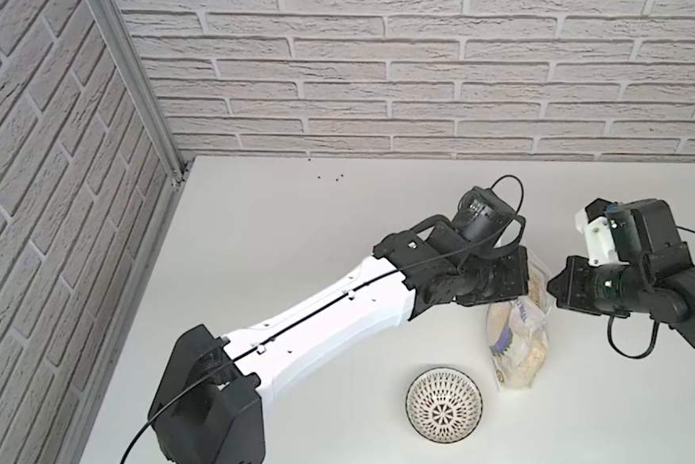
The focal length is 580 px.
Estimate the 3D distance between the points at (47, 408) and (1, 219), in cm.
29.7
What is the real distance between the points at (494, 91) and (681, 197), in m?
0.460
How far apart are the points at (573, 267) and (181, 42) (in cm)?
79.7
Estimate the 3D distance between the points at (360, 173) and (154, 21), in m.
0.471
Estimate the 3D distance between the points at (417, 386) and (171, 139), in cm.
74.4
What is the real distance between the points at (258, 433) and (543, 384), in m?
0.560
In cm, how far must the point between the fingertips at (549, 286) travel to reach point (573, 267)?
11.1
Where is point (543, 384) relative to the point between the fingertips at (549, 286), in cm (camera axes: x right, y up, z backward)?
1.3, -16.7, -10.6
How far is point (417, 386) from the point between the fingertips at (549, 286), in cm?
25.2
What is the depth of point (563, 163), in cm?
123.8
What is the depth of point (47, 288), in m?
0.839
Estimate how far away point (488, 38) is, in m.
1.024
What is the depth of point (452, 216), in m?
0.651
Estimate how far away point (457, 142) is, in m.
1.208
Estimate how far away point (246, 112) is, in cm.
115.5
